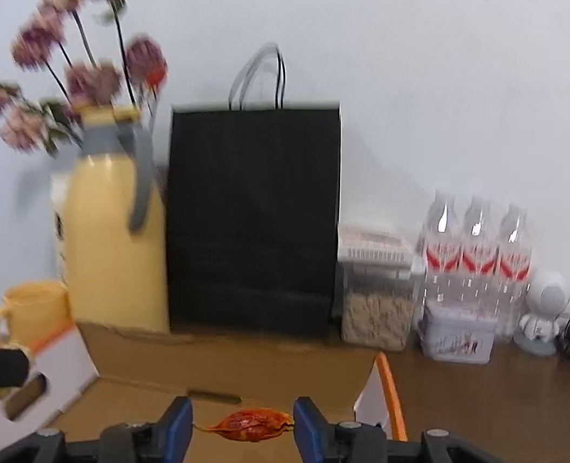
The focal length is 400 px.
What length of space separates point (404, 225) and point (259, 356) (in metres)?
0.37

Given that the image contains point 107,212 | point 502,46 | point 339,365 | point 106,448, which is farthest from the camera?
point 502,46

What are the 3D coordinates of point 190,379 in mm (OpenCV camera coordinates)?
(-98, 153, 389)

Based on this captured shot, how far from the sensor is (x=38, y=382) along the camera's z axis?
0.31m

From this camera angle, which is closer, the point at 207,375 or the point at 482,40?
the point at 207,375

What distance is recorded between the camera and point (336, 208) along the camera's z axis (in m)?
0.54

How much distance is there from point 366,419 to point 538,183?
0.51m

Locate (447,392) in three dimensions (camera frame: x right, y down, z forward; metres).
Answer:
(0.198, 0.181, 0.423)

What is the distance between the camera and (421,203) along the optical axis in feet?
2.06

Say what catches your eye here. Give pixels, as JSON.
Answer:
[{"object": "red wrapped candy", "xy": [250, 425]}]

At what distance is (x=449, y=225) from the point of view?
60.2cm

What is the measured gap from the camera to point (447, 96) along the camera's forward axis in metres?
0.59

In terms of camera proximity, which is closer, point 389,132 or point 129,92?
point 129,92

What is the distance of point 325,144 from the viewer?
528mm

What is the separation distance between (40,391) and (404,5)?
29.15 inches

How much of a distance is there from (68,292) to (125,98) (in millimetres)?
292

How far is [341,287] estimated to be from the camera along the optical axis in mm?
571

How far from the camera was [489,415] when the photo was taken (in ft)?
1.23
